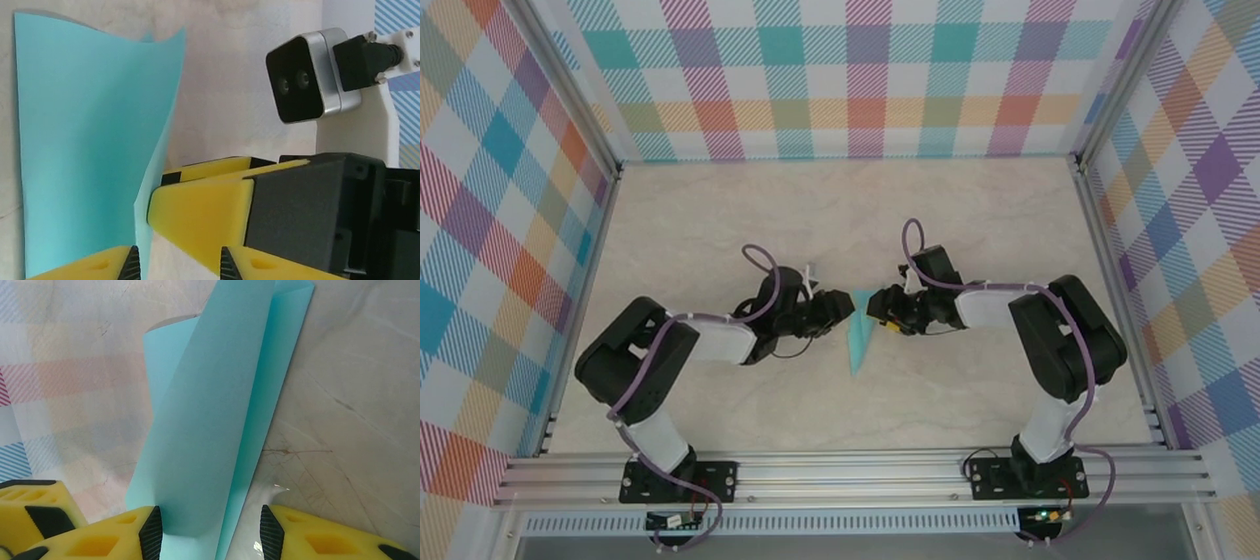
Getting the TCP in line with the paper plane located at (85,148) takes 1.5 inches left and 0.2 inches up.
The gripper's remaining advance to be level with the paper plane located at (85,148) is 2.2 inches.
